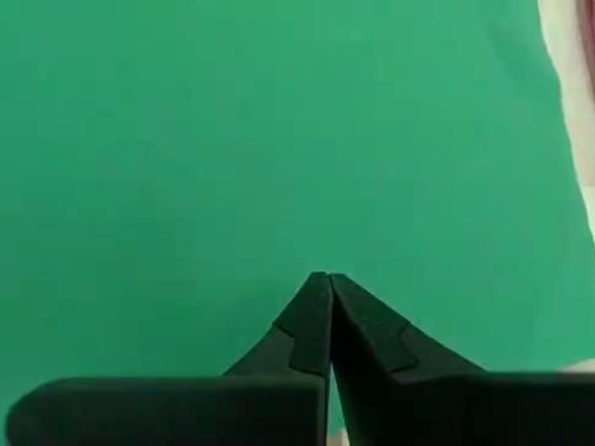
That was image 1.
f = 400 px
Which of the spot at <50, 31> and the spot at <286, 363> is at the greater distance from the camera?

spot at <50, 31>

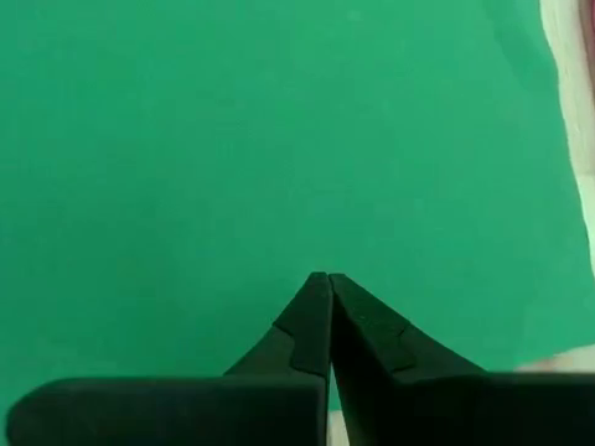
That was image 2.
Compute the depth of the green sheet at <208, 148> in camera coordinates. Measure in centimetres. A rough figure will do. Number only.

13

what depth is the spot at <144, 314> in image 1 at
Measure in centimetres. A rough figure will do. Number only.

12

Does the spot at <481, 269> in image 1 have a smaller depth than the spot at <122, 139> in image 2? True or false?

False.

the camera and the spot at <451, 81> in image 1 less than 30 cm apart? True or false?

True.

